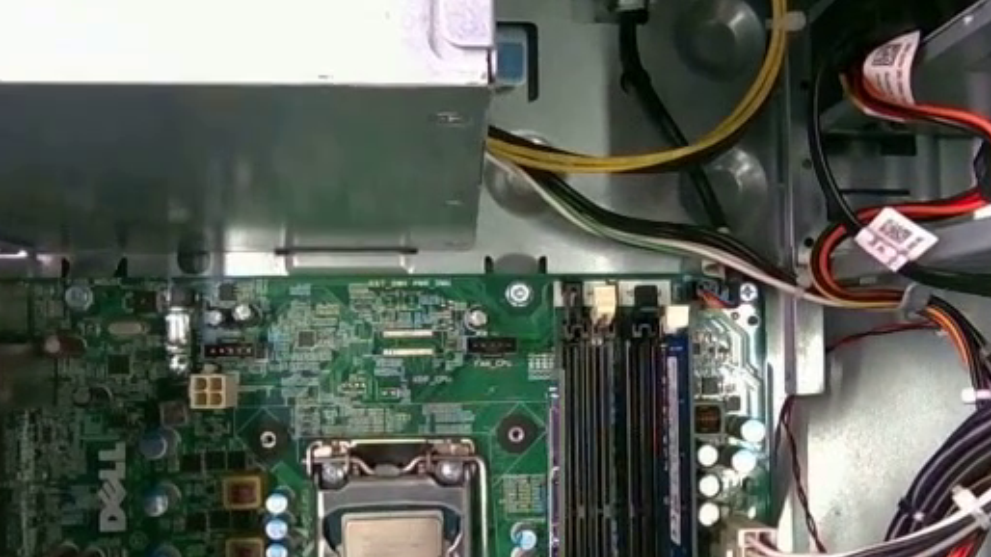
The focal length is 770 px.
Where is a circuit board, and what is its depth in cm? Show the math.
Location: (174, 484)
Endpoints: (11, 537), (556, 531)
Size in the image = √((556 - 11)² + (537 - 531)²) = 545 px
Real size ≈ 16.4 cm
Depth = focal length × real size / size in the image = 770 × 16.4 / 545 = 23.2 cm
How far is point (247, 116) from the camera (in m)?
0.107
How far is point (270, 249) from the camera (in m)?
0.235
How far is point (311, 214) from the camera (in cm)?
18.1
